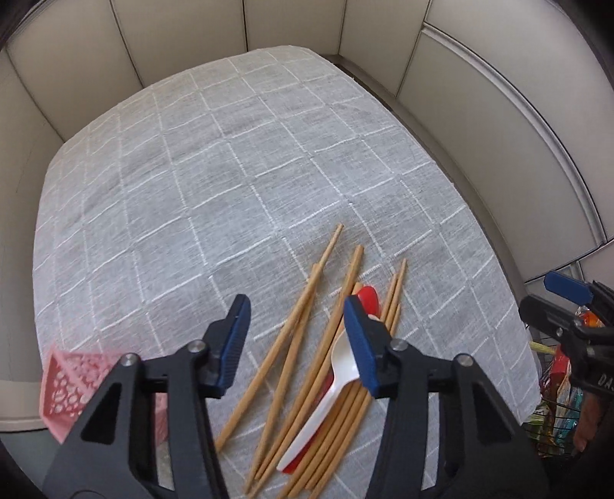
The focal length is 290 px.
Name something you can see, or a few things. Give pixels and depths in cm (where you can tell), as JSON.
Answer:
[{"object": "pink holder", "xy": [73, 384]}, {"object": "red spoon", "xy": [367, 299]}, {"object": "white spoon", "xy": [345, 366], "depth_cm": 18.3}, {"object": "grey checked tablecloth", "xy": [230, 172], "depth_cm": 25.3}, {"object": "chopsticks", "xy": [326, 346], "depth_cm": 18.9}]

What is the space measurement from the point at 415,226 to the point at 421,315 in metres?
0.092

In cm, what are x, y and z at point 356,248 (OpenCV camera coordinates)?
(5.5, 0.3, 22.4)

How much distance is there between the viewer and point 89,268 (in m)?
0.202

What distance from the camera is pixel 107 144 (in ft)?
0.888

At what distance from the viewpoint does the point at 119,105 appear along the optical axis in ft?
0.998

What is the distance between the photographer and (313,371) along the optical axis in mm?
181

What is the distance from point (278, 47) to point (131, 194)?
1.292ft

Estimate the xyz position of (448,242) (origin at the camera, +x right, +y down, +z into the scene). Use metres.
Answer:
(0.166, -0.003, 0.233)

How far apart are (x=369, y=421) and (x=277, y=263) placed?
0.169 metres

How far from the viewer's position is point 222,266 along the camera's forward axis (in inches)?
8.38

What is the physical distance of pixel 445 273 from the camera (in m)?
0.220

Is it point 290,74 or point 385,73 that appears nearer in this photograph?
point 290,74

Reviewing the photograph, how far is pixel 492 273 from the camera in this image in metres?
0.221

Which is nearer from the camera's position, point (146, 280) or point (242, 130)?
point (146, 280)

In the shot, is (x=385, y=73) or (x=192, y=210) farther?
(x=385, y=73)

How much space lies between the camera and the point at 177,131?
0.275 metres

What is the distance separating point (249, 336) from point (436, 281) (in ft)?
0.609
